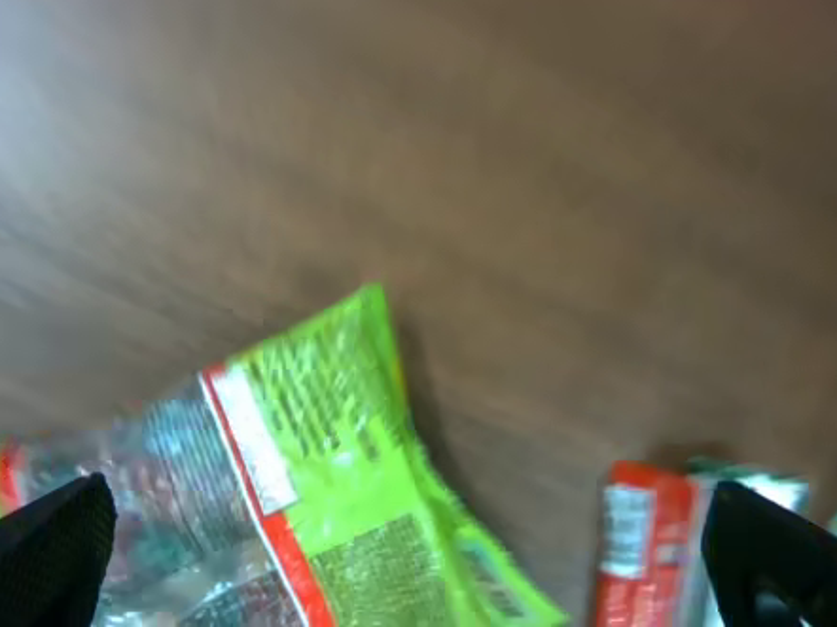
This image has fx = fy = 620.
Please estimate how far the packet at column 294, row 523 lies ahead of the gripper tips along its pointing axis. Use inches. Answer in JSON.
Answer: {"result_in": 3.2}
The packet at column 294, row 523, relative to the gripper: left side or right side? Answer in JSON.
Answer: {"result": "left"}
